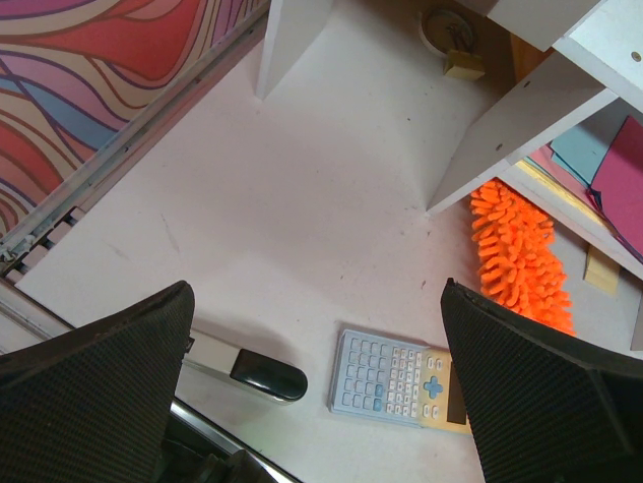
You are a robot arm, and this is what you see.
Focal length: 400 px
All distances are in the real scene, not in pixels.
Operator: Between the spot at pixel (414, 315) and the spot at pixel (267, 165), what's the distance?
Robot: 23.3 cm
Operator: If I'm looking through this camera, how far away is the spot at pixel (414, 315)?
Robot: 43.9 cm
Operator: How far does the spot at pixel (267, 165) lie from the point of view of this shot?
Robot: 44.6 cm
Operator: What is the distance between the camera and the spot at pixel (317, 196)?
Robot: 45.0 cm
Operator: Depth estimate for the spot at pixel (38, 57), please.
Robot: 30.9 cm
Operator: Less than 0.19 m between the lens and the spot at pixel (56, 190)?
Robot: no
